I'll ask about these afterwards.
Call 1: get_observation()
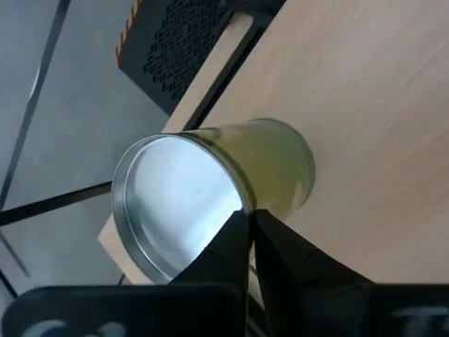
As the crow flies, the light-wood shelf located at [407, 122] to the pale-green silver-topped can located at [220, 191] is 11 centimeters.
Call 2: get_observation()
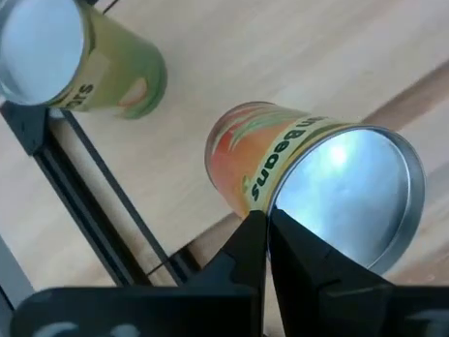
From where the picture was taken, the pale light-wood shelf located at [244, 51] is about 24 centimeters away.
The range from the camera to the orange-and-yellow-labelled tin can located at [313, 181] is 13 centimeters.
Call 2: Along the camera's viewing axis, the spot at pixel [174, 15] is 25 centimeters out.
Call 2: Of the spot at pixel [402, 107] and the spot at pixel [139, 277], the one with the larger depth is the spot at pixel [139, 277].
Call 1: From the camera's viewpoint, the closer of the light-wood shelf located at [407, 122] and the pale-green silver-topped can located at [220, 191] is the pale-green silver-topped can.
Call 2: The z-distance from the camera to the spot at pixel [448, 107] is 25 centimeters.
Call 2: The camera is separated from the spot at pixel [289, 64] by 23 centimeters.
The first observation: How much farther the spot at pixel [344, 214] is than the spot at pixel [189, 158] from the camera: 7 centimeters.
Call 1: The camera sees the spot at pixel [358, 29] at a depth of 15 centimeters.
